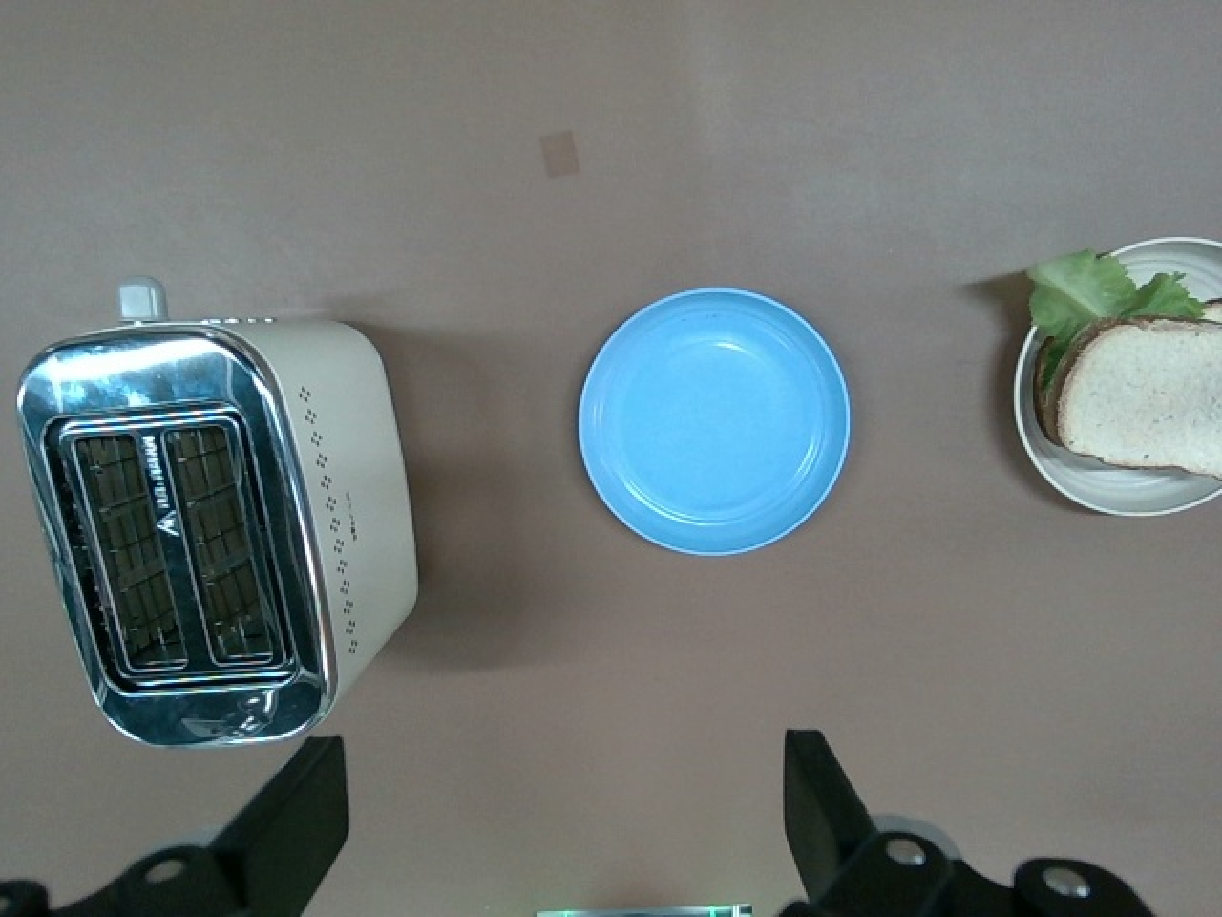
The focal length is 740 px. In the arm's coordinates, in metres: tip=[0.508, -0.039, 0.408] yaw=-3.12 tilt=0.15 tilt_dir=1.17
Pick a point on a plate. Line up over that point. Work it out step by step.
Plate: pixel (715, 396)
Where the gripper would land: (636, 428)
Offset right in the image ≈ 0.060 m
Offset up in the image ≈ 0.024 m
Image right, in the arm's axes = (cos(yaw), sin(yaw)) = (cos(-3.12), sin(-3.12)) = (-1.000, -0.022)
Image up, in the arm's axes = (-sin(yaw), cos(yaw)) = (0.022, -1.000)
Move = offset right × image right + offset up × image up = 0.060 × (-1.000, -0.022) + 0.024 × (0.022, -1.000) = (-0.059, -0.025) m
Target = tip + move = (0.508, -0.039) + (-0.059, -0.025) = (0.449, -0.064) m
Length of the move = √((-0.059)² + (-0.025)²) = 0.064 m
Lined up before the move (within 0.02 m)? 0.064 ≥ 0.02, so no
